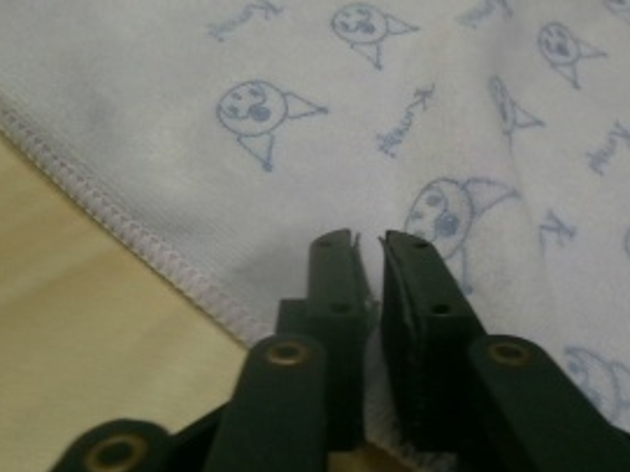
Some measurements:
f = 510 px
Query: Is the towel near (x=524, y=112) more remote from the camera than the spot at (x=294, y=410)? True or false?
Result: True.
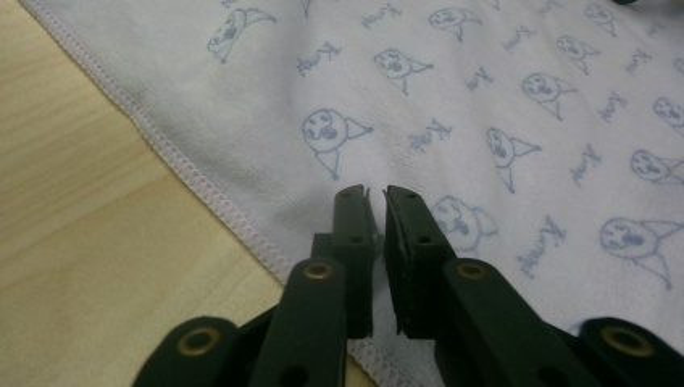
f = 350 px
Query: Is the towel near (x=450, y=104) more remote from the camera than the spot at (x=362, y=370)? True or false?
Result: True.
